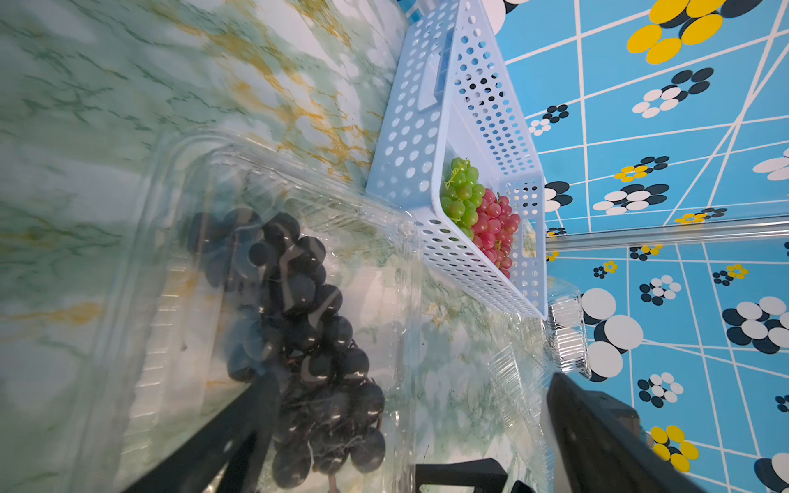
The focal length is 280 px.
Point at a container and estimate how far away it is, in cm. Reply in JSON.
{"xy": [195, 327], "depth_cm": 13.7}
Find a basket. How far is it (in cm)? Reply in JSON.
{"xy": [439, 132], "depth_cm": 19.1}
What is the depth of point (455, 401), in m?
0.339
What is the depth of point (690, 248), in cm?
68.9
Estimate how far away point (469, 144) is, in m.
0.431
